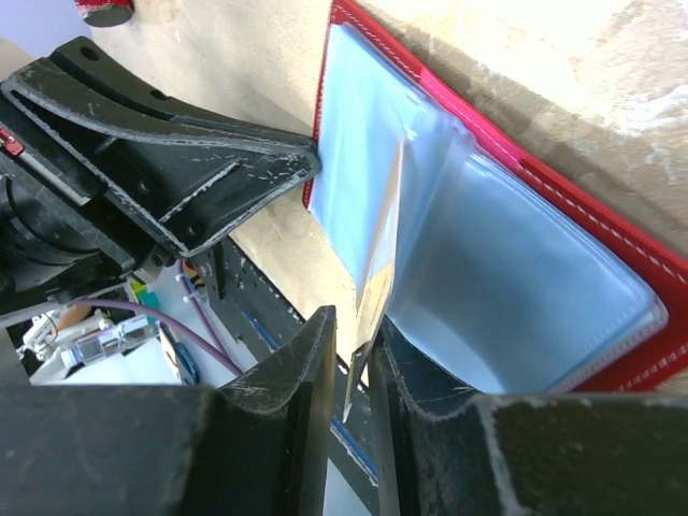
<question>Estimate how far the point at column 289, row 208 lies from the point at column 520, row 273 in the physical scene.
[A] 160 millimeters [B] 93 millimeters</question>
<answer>A</answer>
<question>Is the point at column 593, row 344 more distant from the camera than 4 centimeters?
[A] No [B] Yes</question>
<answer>B</answer>
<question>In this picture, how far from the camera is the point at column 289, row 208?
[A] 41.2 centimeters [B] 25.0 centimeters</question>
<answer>B</answer>
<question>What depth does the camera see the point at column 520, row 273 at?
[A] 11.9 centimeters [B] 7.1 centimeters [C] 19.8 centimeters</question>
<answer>A</answer>
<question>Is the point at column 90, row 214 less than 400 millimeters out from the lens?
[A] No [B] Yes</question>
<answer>B</answer>
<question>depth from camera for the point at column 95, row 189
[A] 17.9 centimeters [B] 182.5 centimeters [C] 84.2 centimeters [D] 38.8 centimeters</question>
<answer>A</answer>
